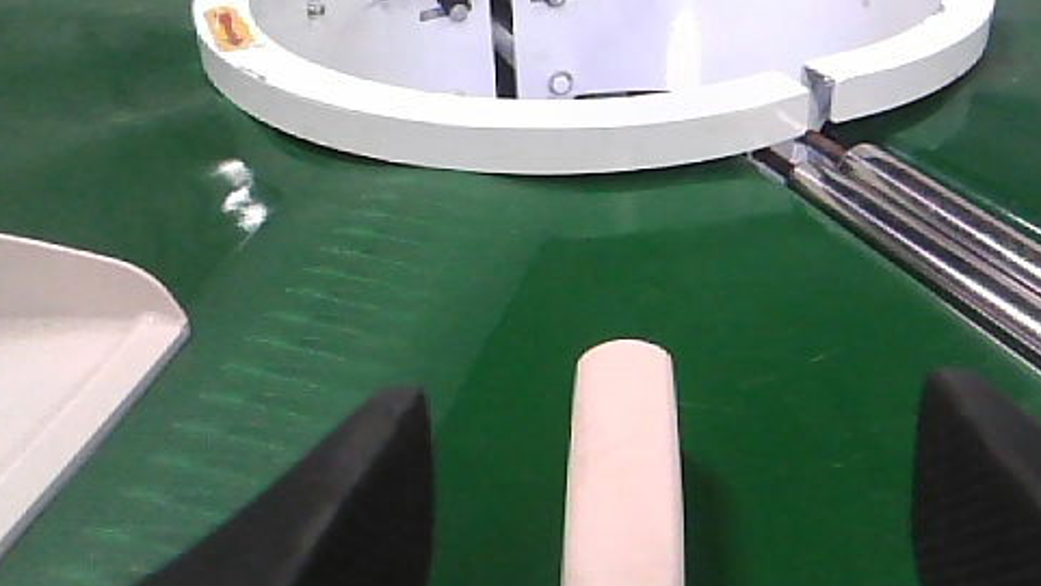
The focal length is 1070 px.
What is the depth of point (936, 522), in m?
0.116
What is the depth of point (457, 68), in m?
1.114
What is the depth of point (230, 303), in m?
0.538
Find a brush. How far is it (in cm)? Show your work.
Location: (626, 509)
Edge pixels: (563, 541), (682, 541)
Size in the image = 682 − 563 = 119 px
Actual size ≈ 3.7 cm
Distance from the camera = focal length × actual size ÷ size in the image = 1070 × 3.7 ÷ 119 = 33.3 cm
